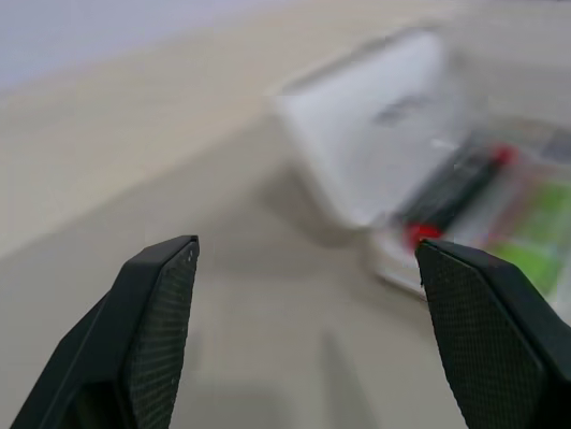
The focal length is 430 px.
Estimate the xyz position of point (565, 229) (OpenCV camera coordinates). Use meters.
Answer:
(0.148, 0.008, 0.222)

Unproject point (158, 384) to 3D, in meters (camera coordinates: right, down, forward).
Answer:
(-0.021, 0.029, 0.070)

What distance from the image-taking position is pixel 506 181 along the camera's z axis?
0.257 meters

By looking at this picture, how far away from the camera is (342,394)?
0.157 meters

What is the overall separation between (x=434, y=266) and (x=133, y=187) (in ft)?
0.851

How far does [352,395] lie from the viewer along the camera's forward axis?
156 millimetres

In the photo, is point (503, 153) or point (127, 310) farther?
point (503, 153)

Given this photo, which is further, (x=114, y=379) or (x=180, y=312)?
(x=180, y=312)

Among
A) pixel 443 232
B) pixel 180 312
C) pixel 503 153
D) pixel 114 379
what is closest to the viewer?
pixel 114 379

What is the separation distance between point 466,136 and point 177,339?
0.256 meters

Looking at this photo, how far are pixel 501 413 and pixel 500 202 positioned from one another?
200mm

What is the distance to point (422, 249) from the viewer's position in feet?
0.343

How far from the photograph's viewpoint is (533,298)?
6.9 centimetres

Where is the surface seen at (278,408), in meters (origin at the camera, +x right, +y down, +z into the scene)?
(-0.003, 0.071, 0.155)

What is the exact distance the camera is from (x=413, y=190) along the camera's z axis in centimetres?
24.3

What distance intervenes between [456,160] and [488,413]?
0.226 m

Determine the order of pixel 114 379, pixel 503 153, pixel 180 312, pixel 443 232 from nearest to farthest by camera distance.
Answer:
pixel 114 379 → pixel 180 312 → pixel 443 232 → pixel 503 153

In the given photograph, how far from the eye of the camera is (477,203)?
24.1cm

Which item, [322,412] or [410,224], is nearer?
[322,412]

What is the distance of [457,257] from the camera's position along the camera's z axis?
84mm

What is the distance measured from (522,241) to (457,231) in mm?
32

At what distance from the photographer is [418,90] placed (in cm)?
26.4

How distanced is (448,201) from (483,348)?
17.8 cm
